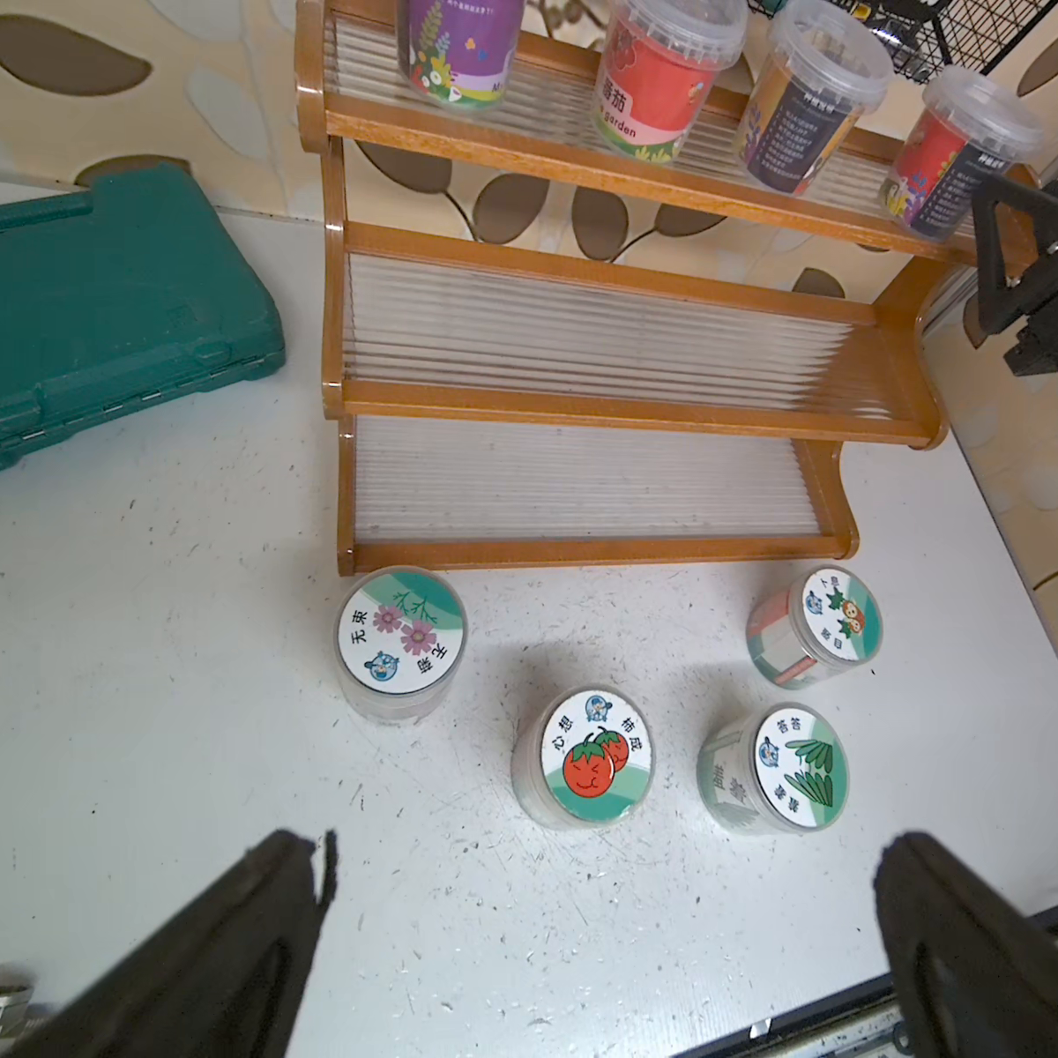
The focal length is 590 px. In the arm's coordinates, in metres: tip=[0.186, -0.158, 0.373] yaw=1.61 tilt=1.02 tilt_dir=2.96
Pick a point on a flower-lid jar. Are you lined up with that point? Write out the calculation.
Flower-lid jar: pixel (400, 641)
Where the gripper would land if lowered vertically: (417, 880)
Error right in the image ≈ -0.035 m
Error up in the image ≈ 0.123 m
Image right, in the arm's axes = (cos(yaw), sin(yaw)) = (cos(1.61), sin(1.61)) = (-0.039, 0.999)
Image up, in the arm's axes = (-sin(yaw), cos(yaw)) = (-0.999, -0.039)
Move = error right · image right + error up · image up = -0.035 · (-0.039, 0.999) + 0.123 · (-0.999, -0.039) = (-0.122, -0.040) m
New position = tip + move = (0.186, -0.158) + (-0.122, -0.040) = (0.064, -0.198) m
Length of the move = √((-0.122)² + (-0.040)²) = 0.128 m
Lined up (within 0.02 m)? 0.128 ≥ 0.02, so no
